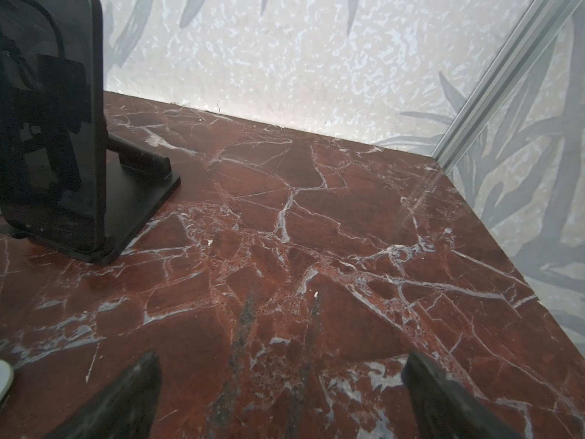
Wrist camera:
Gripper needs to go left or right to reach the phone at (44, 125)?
Confirmed: left.
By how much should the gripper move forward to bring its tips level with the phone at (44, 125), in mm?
91 mm in the pointing direction.
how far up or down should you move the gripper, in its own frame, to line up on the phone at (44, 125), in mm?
Shift 70 mm up.
